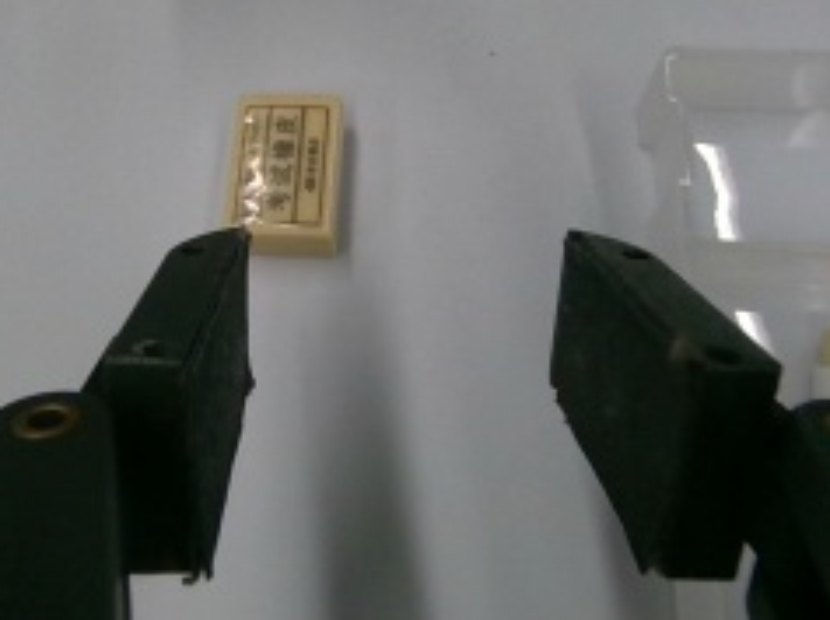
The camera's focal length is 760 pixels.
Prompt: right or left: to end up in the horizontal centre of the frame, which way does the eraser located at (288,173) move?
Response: Right.

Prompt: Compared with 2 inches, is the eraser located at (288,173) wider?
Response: No.

